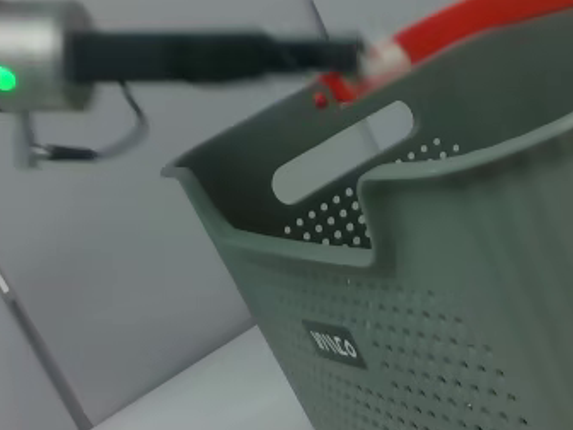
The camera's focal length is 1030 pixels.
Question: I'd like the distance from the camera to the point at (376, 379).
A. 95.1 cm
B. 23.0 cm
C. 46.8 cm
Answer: C

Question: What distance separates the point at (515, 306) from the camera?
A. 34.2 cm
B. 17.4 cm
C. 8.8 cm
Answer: A

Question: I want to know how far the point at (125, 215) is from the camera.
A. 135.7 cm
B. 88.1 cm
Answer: B

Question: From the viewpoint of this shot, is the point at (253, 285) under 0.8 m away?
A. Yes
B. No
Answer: A

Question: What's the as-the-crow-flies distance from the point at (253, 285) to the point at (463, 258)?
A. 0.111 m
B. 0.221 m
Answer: B

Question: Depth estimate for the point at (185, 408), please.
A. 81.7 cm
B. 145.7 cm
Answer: A

